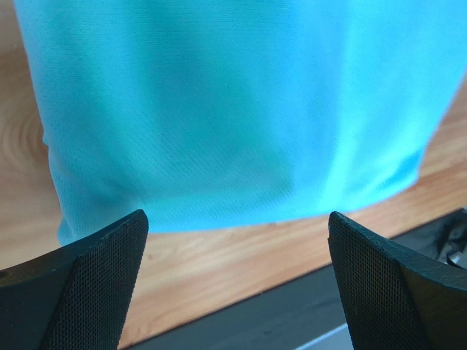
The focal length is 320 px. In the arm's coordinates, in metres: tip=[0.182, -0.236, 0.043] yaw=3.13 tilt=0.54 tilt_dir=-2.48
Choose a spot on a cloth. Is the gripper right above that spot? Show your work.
Cloth: at (241, 112)
Where the gripper would land: (212, 184)
Offset right in the picture: about 0.016 m
Offset up in the picture: about 0.040 m
Picture right, in the arm's axes = (cos(yaw), sin(yaw)) = (cos(3.13), sin(3.13)) = (-1.000, 0.012)
Picture up, in the arm's axes = (-sin(yaw), cos(yaw)) = (-0.012, -1.000)
Move = offset right * picture right + offset up * picture up = 0.016 * (-1.000, 0.012) + 0.040 * (-0.012, -1.000) = (-0.016, -0.040) m
New position = tip + move = (0.182, -0.236) + (-0.016, -0.040) = (0.166, -0.276) m
Length of the move = sqrt((-0.016)^2 + (-0.040)^2) = 0.043 m
Lined up (within 0.02 m)? 0.043 >= 0.02, so no
